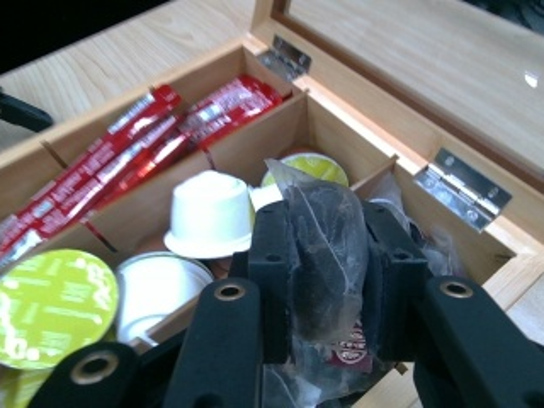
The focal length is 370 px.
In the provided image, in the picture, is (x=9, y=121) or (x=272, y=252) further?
(x=9, y=121)

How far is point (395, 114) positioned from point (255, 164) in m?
0.09

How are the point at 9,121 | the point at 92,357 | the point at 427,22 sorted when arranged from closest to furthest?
the point at 92,357
the point at 9,121
the point at 427,22

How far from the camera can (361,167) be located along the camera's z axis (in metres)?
0.20

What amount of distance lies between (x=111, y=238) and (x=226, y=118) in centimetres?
9.9

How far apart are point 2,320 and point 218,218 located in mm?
99

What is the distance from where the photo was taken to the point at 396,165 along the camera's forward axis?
18.0 cm

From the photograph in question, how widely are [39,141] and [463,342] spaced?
23.9 cm

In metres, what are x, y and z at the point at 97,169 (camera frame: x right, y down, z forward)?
(-0.101, -0.020, 0.218)

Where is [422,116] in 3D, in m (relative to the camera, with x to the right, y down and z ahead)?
(0.074, -0.043, 0.177)

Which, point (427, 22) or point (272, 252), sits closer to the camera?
point (272, 252)

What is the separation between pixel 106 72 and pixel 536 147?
1.289ft

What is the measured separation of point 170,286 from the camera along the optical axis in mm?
176

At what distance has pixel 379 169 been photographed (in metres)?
0.18

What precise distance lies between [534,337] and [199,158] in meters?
0.21

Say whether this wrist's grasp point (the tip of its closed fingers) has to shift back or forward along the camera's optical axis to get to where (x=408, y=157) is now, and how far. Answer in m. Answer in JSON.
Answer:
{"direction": "forward", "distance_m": 0.068}

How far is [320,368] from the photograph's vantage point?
0.500 ft

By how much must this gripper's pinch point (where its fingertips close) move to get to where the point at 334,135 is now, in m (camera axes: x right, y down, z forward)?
(0.022, -0.046, 0.099)

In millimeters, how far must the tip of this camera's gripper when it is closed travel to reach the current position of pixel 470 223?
87

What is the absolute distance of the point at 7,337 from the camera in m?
0.16

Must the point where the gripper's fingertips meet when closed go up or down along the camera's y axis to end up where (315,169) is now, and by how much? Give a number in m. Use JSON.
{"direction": "up", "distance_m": 0.026}

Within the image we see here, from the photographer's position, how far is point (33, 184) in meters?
0.23

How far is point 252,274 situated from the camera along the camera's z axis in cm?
7.5

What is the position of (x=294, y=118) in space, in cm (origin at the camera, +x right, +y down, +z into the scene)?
(1.4, -5.2, 22.2)

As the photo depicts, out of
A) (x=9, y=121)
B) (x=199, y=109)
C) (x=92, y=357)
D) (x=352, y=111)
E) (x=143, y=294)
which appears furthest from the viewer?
(x=9, y=121)

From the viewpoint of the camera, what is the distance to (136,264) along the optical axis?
183 millimetres

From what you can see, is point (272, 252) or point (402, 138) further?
point (402, 138)
